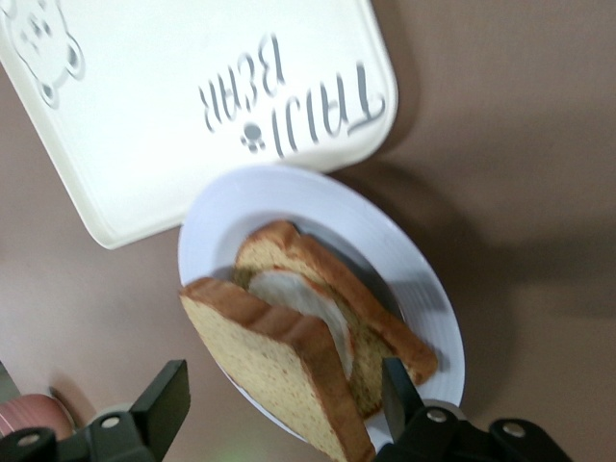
[INFO] point-to-point distance the surface at 70,391–the small round pale lavender-white plate at 290,197: 81.5 cm
[INFO] closest to lens, the small round pale lavender-white plate at 290,197 or the surface at 471,435: the surface at 471,435
[INFO] the surface at 70,391 depth: 76.7 cm
[INFO] the surface at 365,226 distance from lens: 19.4 cm
[INFO] the surface at 518,192 depth from viewpoint: 17.8 cm
[INFO] viewer distance to the surface at 168,86: 27.8 cm
